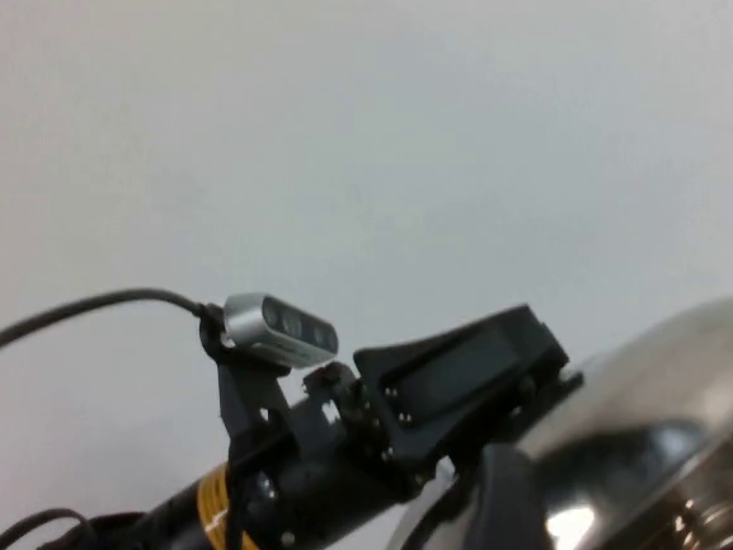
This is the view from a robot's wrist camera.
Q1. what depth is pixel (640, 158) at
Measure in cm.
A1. about 56.2 cm

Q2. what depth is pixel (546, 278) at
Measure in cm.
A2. about 67.5 cm

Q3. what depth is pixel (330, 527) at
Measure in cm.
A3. about 29.1 cm

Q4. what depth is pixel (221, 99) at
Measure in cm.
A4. about 72.6 cm

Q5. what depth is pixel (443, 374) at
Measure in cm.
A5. about 27.7 cm

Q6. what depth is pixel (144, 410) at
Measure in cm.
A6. about 109.8 cm

